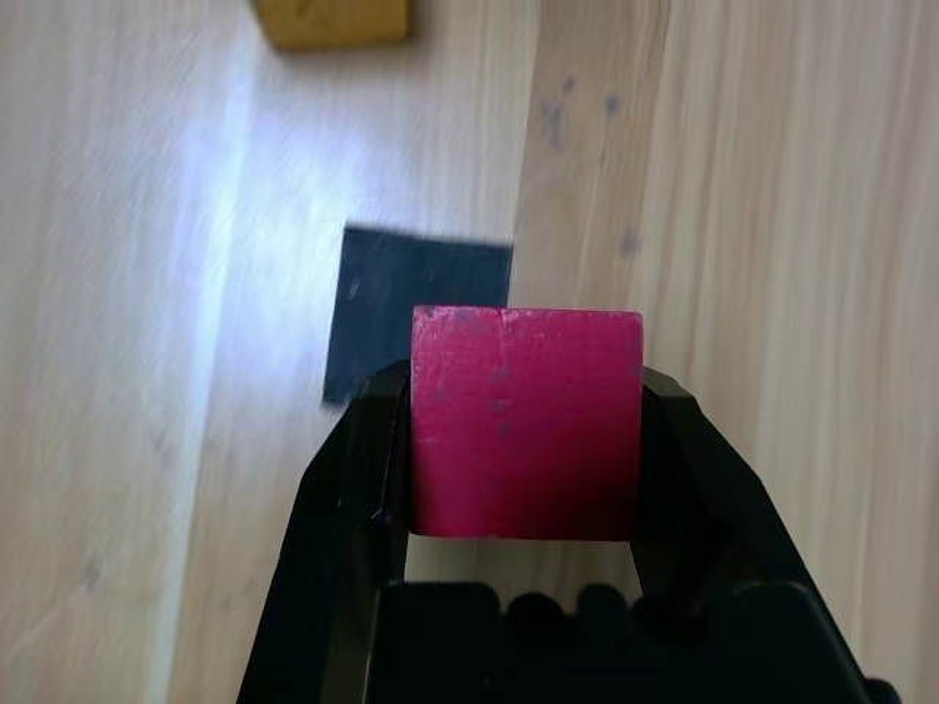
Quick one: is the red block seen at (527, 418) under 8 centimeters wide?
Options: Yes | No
Yes
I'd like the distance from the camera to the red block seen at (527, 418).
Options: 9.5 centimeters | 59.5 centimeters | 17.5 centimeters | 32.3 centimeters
9.5 centimeters
